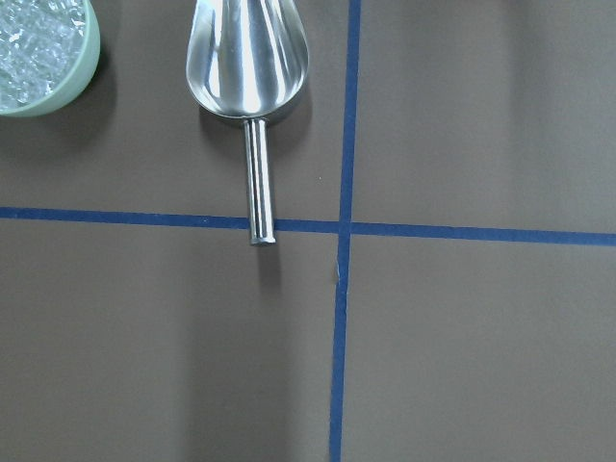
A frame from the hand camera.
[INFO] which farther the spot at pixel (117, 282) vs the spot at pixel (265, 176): the spot at pixel (117, 282)
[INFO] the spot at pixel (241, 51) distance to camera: 363mm
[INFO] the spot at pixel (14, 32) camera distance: 363mm
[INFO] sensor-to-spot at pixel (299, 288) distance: 370mm
